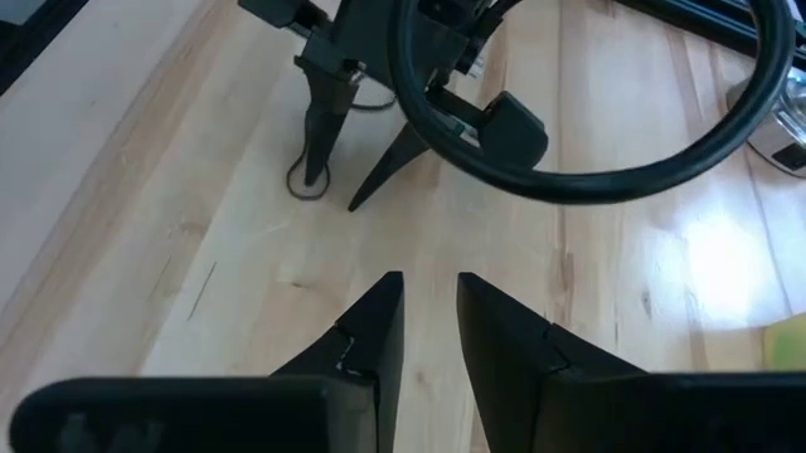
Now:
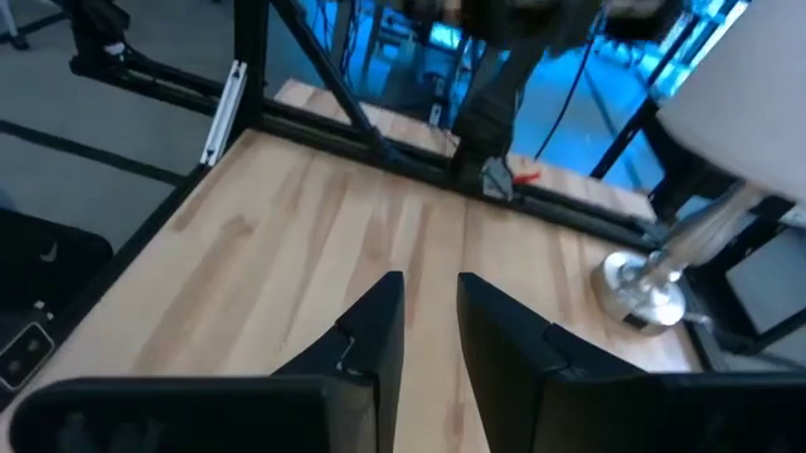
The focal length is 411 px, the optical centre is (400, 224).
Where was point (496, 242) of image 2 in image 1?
[604, 43]
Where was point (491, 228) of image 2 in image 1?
[597, 26]
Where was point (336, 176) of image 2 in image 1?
out of view
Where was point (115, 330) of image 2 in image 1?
[50, 128]
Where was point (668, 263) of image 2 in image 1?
out of view
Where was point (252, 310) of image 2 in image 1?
[266, 110]
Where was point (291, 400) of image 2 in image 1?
on the gripper
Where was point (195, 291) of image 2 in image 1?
[176, 78]
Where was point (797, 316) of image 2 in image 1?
out of view
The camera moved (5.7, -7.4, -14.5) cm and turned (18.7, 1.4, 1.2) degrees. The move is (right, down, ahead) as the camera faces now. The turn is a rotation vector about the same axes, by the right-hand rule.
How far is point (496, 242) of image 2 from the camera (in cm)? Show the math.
Match in image 1: (604, 43)
Lens distortion: small
Without the rotation = (604, 43) rotated by (-18.7, -1.4, -1.2) degrees = (573, 185)
Parallax in x = 573 - 496 = 77 px
Pixels from centre = 573 - 400 = 173 px
Depth = (focal length · move right - pixels from centre · move ahead) / parallax = (411 · 5.7 - 173 · (-14.5)) / 77 = (2342.7 - (-2508.5)) / 77 = 4851.2 / 77 = 63.0 cm
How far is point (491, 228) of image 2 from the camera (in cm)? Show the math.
Match in image 1: (597, 26)
Lens distortion: small
Without the rotation = (597, 26) rotated by (-18.7, -1.4, -1.2) degrees = (565, 171)
Parallax in x = 565 - 491 = 74 px
Pixels from centre = 565 - 400 = 165 px
Depth = (focal length · move right - pixels from centre · move ahead) / parallax = (411 · 5.7 - 165 · (-14.5)) / 74 = (2342.7 - (-2392.5)) / 74 = 4735.2 / 74 = 64.0 cm
